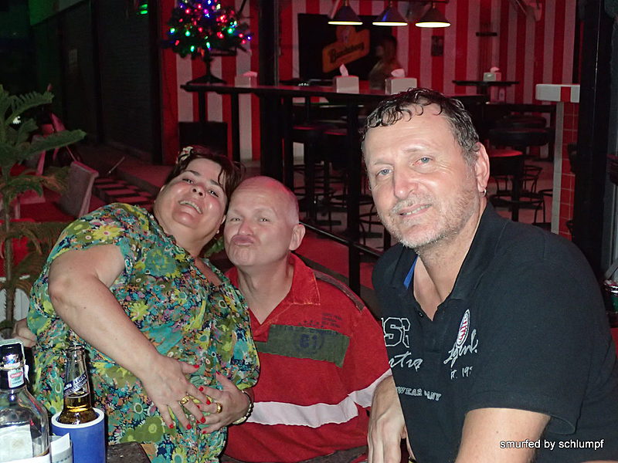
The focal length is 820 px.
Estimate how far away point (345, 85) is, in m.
4.29
